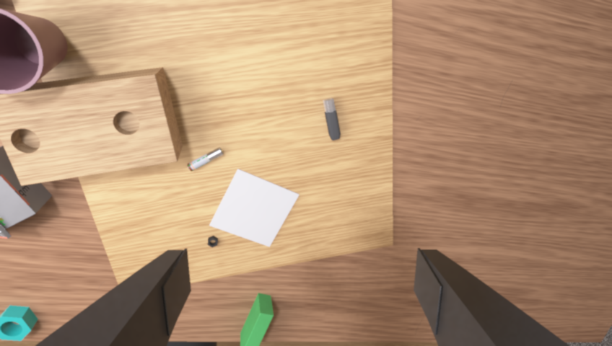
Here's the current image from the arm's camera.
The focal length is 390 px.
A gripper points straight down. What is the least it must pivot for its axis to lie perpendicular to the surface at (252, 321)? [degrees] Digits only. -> 89
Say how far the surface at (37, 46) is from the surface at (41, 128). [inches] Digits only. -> 3.6
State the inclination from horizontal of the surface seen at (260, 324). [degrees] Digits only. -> 1
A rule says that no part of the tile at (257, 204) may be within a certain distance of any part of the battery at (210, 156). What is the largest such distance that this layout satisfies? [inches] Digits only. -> 1.0
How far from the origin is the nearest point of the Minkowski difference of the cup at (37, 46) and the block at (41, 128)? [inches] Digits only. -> 0.3
